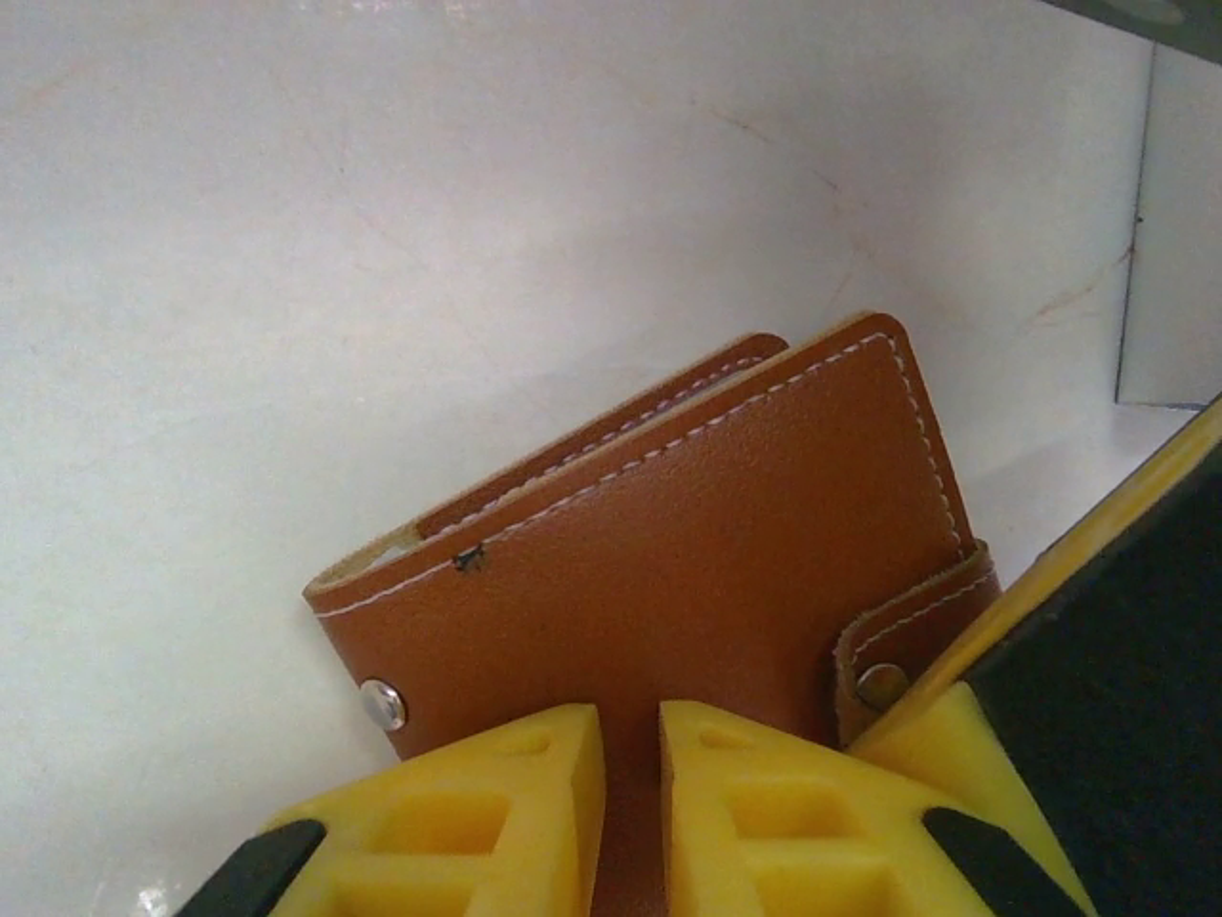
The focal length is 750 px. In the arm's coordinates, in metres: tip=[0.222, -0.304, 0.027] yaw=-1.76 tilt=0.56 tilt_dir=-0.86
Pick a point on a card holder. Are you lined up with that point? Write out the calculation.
Card holder: pixel (707, 554)
Spot straight below the gripper: (624, 737)
Gap right in the picture ~ 0.010 m
Gap up in the picture ~ 0.022 m
Picture right, in the arm's axes = (cos(yaw), sin(yaw)) = (cos(-1.76), sin(-1.76)) = (-0.188, -0.982)
Picture up, in the arm's axes = (-sin(yaw), cos(yaw)) = (0.982, -0.188)
Move = gap right * picture right + gap up * picture up = 0.010 * (-0.188, -0.982) + 0.022 * (0.982, -0.188) = (0.020, -0.014) m
Goal = tip + move = (0.222, -0.304) + (0.020, -0.014) = (0.242, -0.318) m
Length of the move = sqrt(0.020**2 + (-0.014)**2) = 0.024 m
Lined up (within 0.02 m)? 0.024 >= 0.02, so no
